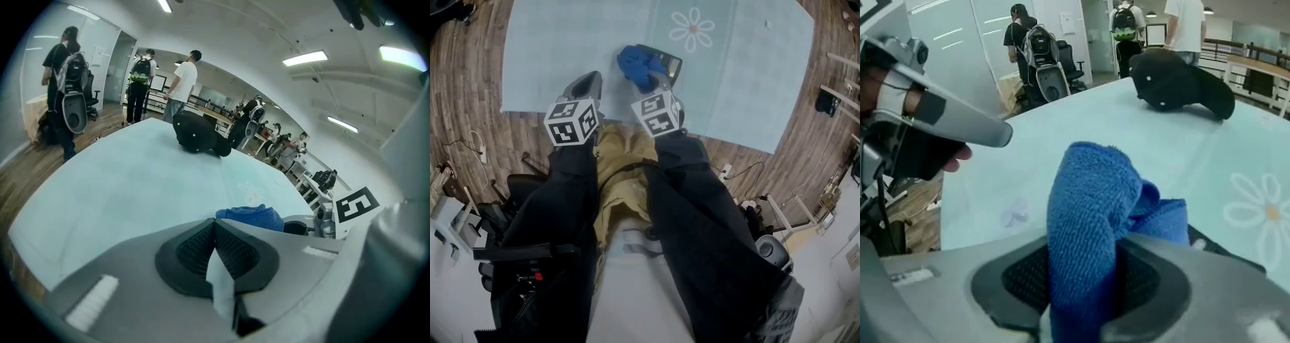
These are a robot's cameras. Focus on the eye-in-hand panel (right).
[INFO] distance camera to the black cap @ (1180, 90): 0.236 meters.
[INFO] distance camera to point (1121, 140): 0.267 meters.
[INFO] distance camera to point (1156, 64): 0.235 meters.
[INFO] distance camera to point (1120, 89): 0.487 meters.
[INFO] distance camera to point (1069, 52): 2.446 meters.
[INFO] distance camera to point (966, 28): 1.573 meters.
